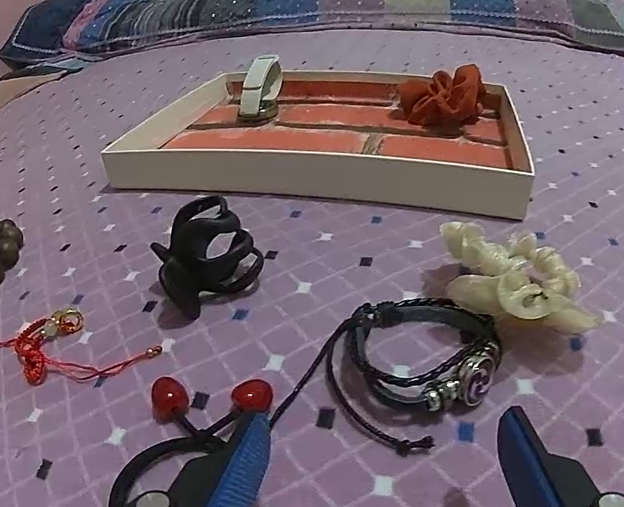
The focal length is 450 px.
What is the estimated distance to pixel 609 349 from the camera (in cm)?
17.4

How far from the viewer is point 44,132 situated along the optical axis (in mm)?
587

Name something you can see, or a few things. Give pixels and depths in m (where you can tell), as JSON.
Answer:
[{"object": "cream scrunchie", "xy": [515, 282], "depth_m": 0.163}, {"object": "red scrunchie", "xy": [445, 96], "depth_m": 0.400}, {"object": "white tray", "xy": [307, 172], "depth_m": 0.302}, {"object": "dark braided bracelet", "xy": [423, 364]}, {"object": "red cord charm", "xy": [33, 350]}, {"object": "white band", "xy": [259, 84]}]

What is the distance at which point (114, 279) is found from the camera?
0.25m

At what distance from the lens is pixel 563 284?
179 mm

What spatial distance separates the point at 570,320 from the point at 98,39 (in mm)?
1453

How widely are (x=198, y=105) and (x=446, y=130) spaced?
26.9 centimetres

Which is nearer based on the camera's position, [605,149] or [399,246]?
[399,246]

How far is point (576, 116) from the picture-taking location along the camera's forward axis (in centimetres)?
45.6

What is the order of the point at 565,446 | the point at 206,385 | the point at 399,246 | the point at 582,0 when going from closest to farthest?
the point at 565,446
the point at 206,385
the point at 399,246
the point at 582,0

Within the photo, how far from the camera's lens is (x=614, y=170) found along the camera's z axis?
0.34 m

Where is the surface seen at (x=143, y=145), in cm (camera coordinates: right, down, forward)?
(-16.0, -10.4, 39.7)

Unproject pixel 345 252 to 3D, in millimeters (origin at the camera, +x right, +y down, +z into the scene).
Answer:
(19, -1, 253)

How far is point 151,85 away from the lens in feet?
2.33

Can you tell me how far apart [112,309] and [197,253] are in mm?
66

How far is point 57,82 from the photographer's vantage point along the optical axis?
949 millimetres

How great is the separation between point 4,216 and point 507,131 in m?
0.48

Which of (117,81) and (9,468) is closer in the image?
(9,468)
